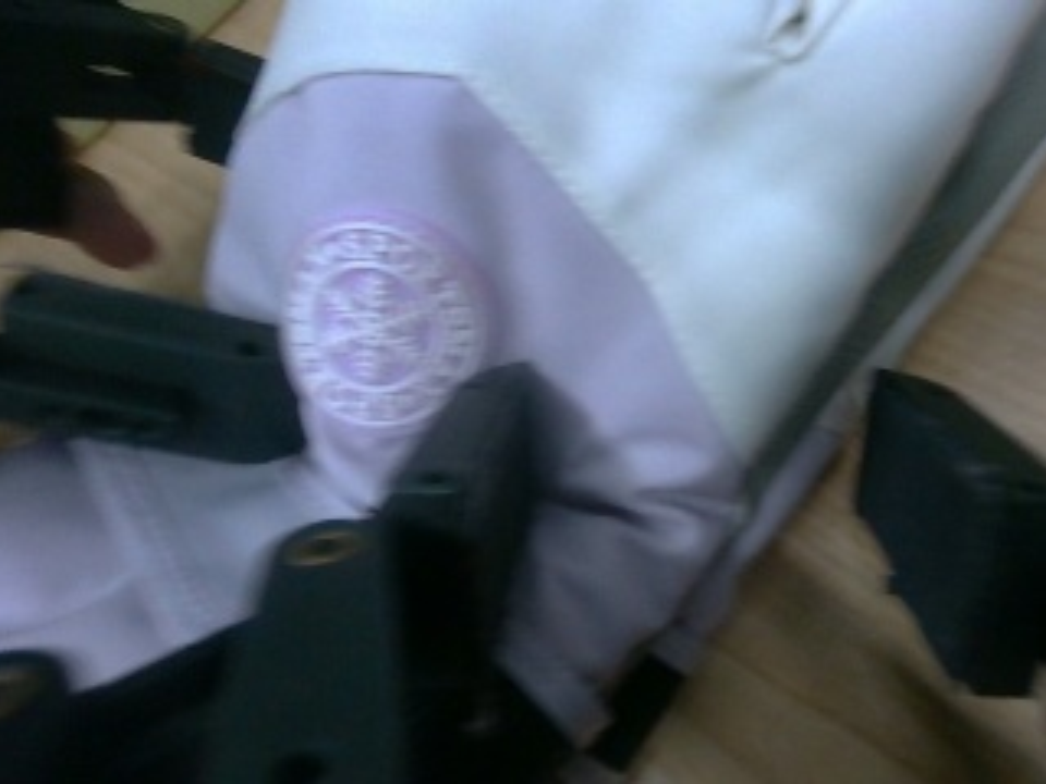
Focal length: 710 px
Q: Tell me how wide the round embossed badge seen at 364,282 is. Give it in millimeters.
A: 25 millimeters.
